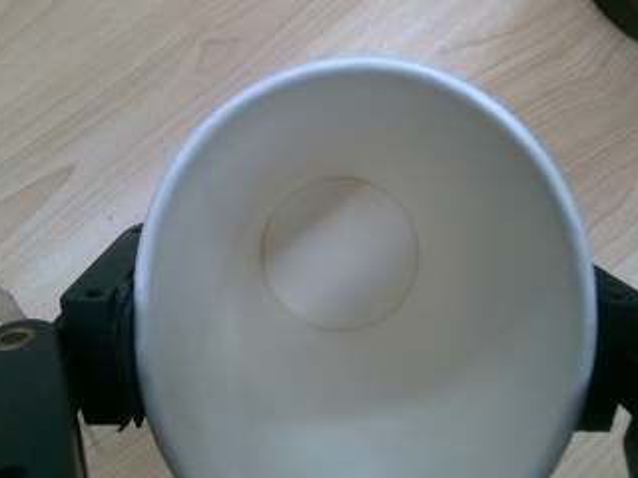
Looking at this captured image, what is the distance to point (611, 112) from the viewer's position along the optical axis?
7.80 inches

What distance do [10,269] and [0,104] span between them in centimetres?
6.6

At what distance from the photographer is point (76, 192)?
0.537 feet

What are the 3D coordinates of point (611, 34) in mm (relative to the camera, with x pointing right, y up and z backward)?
(128, 90, -201)

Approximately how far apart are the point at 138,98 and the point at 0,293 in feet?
0.307

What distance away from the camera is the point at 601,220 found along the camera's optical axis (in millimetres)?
194

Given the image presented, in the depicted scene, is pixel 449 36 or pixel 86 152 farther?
pixel 449 36

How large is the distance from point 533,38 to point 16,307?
242 mm

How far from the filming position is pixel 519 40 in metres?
0.194

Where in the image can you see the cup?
[363,273]

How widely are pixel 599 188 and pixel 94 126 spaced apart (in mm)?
213

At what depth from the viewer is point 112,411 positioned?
6.9 centimetres

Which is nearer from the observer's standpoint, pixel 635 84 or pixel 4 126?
pixel 4 126

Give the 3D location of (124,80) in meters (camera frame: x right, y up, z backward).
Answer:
(-0.079, 0.064, -0.169)

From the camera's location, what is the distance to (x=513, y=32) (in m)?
0.194

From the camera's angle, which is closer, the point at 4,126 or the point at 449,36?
the point at 4,126

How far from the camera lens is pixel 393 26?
18.7 cm

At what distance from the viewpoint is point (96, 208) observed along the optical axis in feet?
0.539
